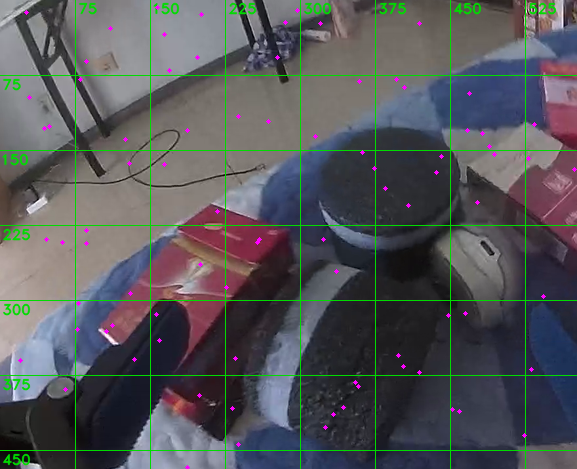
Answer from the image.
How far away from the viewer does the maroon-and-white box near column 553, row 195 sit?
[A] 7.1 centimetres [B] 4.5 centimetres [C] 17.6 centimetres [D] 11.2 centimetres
C
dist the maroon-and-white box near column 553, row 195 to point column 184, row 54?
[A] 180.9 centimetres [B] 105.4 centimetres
A
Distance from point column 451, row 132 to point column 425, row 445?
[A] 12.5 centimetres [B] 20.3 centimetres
B
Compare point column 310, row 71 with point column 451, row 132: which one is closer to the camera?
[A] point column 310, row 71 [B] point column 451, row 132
B
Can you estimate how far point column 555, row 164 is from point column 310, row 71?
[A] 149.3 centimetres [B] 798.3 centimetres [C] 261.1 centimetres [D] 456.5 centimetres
A
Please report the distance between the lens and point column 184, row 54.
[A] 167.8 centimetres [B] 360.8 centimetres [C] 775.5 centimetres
A
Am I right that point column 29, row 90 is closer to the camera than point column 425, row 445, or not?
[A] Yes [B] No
B
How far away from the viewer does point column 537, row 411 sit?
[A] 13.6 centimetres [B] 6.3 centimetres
A
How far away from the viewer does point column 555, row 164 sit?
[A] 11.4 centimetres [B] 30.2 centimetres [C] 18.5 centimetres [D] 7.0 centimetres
C
